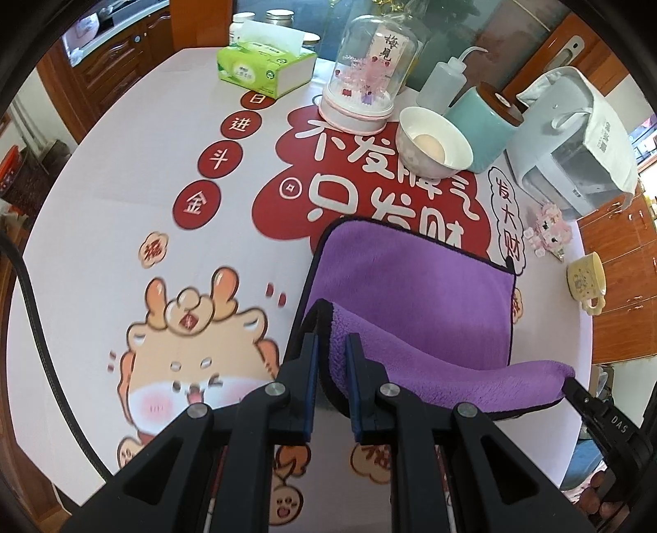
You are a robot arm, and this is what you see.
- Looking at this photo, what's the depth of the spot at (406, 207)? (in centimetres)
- About 29.6 centimetres.
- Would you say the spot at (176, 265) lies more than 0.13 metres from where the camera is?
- Yes.
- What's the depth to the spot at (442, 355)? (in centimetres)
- Approximately 25.0 centimetres.
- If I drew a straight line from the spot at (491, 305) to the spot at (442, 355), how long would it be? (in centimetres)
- Close to 10.7 centimetres.
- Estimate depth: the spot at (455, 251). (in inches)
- 11.4 inches, roughly.
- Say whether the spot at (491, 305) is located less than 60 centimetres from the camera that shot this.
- Yes.
